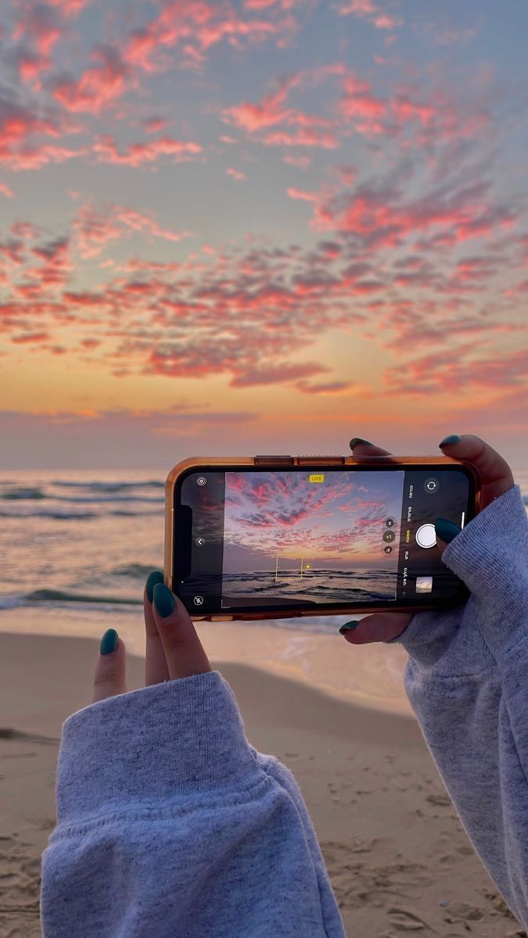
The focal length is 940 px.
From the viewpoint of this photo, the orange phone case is 491 millimeters away.
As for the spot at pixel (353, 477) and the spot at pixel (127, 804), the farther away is the spot at pixel (353, 477).
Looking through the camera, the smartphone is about 508 millimeters away.
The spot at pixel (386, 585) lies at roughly 513 millimeters from the camera.
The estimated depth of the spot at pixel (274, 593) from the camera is 495 millimeters.
